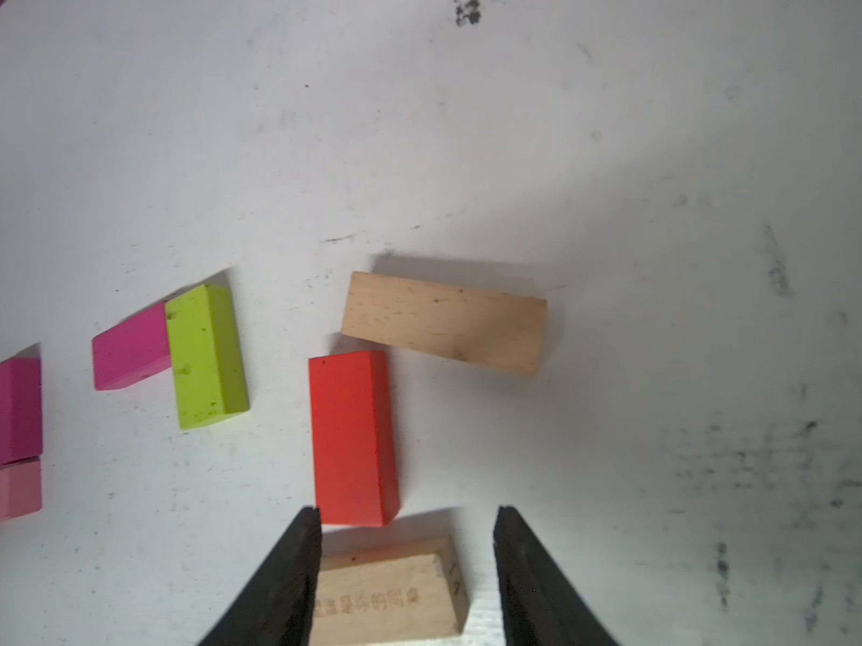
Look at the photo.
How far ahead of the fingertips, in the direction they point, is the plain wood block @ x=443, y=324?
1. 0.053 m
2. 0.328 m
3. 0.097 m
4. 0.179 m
1
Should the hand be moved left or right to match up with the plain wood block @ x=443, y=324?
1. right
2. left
1
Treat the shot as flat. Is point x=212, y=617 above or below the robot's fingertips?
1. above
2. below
2
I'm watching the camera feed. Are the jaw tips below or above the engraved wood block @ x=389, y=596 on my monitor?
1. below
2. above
2
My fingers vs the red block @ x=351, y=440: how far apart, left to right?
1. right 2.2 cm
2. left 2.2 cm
2
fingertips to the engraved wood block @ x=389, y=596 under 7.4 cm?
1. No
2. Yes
2
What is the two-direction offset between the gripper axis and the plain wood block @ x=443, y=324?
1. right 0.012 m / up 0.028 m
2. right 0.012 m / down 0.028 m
1
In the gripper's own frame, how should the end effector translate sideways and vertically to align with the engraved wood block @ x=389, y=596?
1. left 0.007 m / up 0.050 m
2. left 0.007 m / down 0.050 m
2
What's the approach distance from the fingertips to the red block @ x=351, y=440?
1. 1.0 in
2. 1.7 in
2
